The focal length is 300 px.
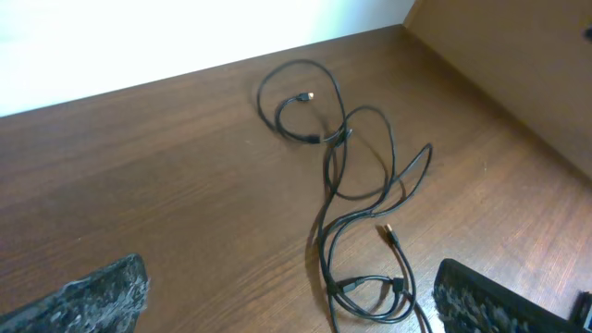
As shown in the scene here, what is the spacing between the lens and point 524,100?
30.86 inches

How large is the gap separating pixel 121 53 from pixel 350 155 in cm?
42.0

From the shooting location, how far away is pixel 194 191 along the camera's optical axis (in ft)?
1.46

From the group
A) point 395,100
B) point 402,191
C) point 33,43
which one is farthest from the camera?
point 395,100

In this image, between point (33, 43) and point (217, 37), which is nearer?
point (33, 43)

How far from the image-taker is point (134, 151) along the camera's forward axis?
1.492 feet

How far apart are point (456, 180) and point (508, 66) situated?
417 millimetres

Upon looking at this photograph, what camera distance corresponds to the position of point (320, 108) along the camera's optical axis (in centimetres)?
62.2

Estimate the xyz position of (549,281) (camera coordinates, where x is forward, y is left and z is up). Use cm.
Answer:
(52.2, -44.6, -20.2)

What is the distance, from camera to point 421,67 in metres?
0.83

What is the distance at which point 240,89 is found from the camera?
1.940 feet

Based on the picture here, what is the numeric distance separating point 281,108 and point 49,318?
549 mm

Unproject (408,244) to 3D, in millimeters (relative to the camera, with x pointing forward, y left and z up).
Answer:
(489, -183, -127)

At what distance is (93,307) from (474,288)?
3.68 inches

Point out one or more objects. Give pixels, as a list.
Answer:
- cables (338, 139)

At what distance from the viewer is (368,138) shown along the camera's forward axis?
0.61 metres

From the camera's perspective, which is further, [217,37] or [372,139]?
[372,139]

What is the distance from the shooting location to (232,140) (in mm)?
517
